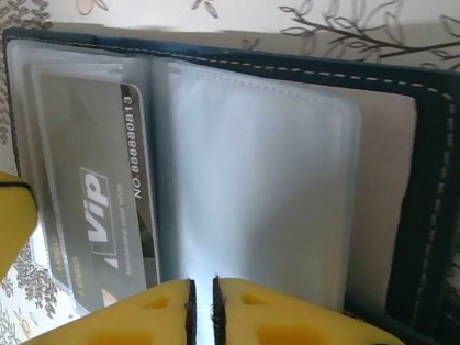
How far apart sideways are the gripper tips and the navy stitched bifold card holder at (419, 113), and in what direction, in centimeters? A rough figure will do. 4 centimeters to the right
